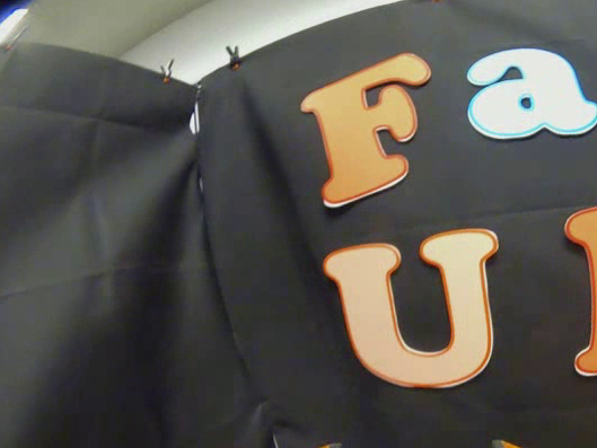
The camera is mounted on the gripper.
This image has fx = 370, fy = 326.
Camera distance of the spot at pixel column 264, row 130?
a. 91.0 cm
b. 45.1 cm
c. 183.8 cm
a. 91.0 cm
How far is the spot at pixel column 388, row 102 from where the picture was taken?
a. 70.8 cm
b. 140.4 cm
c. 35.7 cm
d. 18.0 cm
a. 70.8 cm
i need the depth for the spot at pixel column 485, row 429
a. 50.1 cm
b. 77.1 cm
a. 50.1 cm
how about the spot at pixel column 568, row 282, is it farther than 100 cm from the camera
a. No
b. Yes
a. No
